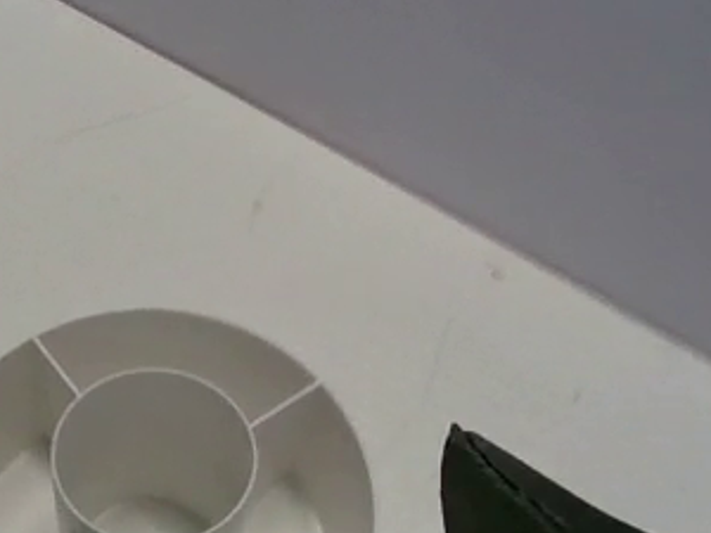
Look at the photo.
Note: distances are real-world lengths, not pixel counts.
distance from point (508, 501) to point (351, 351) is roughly 13 inches
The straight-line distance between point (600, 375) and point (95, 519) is 11 inches.
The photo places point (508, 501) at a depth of 5 inches.
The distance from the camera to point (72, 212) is 19 inches.
